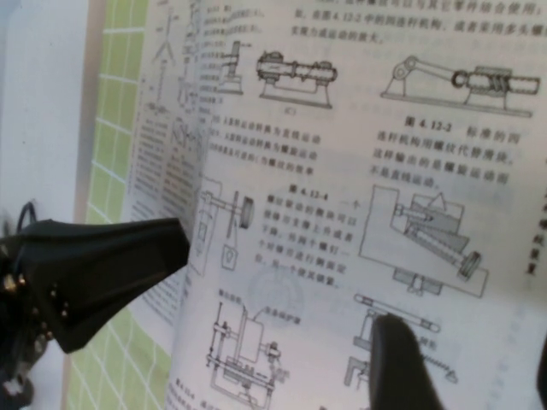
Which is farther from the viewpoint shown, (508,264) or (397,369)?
(508,264)

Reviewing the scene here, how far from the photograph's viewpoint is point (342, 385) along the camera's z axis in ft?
0.512

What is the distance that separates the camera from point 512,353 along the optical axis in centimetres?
12.5

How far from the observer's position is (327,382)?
0.159 m

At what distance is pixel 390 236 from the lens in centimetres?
14.6

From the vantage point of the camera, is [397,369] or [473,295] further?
[473,295]

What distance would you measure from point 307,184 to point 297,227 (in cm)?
1.4

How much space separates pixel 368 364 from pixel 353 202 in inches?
1.85

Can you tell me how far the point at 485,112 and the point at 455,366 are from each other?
0.065m

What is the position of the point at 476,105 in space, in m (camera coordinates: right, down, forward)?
(0.051, -0.028, 0.131)

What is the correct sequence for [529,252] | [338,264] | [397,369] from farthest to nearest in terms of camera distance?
1. [338,264]
2. [529,252]
3. [397,369]

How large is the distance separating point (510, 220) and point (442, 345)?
0.037 metres

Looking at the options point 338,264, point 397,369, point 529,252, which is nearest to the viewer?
point 397,369

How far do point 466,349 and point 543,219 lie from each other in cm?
3.7

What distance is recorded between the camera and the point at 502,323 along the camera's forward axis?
0.417ft

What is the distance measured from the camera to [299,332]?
0.166m

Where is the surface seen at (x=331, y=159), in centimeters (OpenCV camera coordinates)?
(1.8, -1.7, 15.8)

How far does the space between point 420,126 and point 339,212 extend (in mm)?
34

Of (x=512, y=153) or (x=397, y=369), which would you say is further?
(x=512, y=153)

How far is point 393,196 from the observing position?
146 mm

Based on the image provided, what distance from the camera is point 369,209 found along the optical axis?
150 millimetres

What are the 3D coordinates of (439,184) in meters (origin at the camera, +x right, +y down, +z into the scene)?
(0.044, -0.008, 0.137)

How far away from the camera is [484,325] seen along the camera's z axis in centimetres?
13.0
